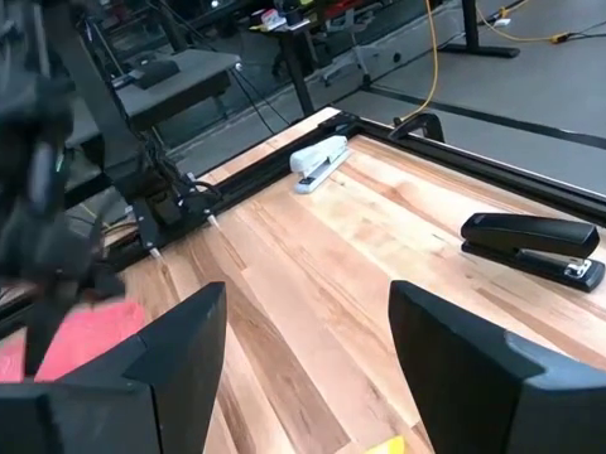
- Measured side to side, is the white stapler larger than 8.2 centimeters? Answer yes or no.
= no
- depth of the white stapler
(in cm) Leave out the unit.
= 66.4
